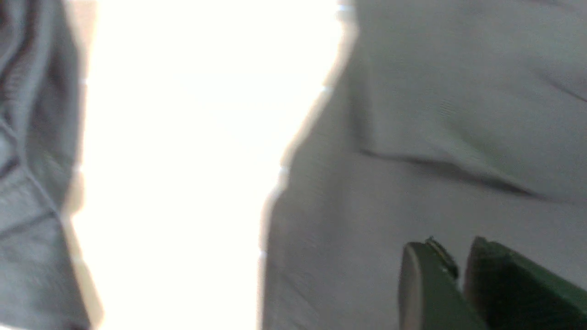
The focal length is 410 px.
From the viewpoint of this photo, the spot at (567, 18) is 8.9 in away.
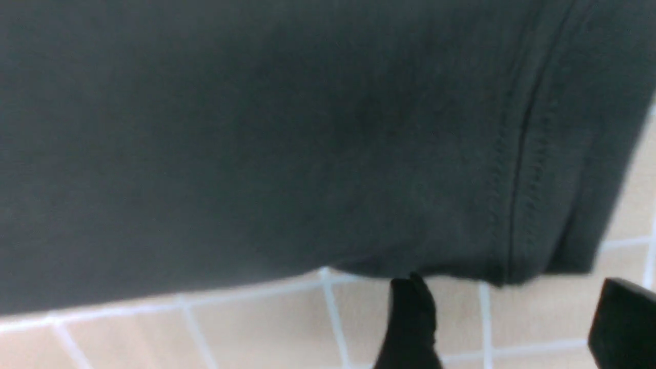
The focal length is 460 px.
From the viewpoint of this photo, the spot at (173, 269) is 5.7 in away.
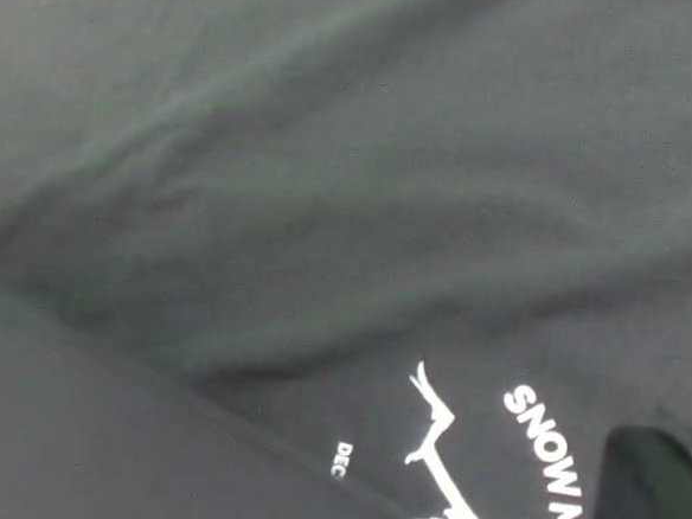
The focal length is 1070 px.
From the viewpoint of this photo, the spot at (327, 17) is 15.1 in away.
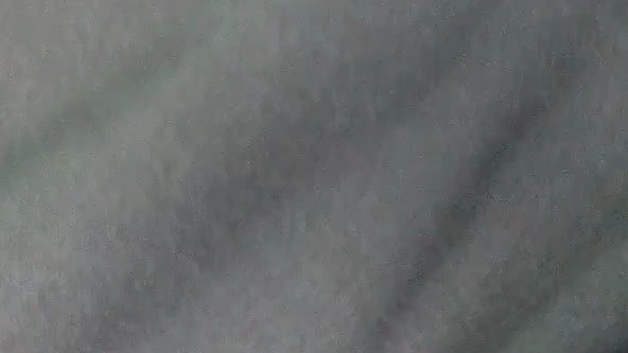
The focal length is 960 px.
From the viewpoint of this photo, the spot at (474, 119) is 4.6 in away.
